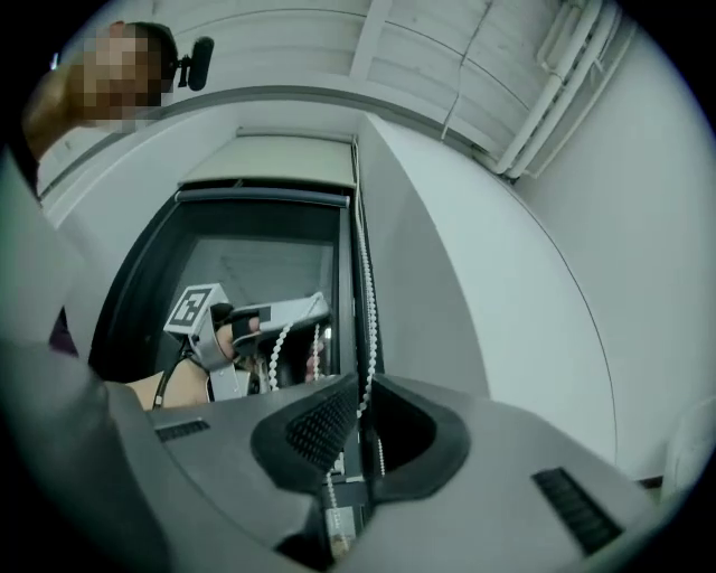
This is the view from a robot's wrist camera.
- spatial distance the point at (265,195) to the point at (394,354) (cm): 63.9
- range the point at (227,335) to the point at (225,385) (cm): 5.2
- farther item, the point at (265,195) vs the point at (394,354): point at (265,195)
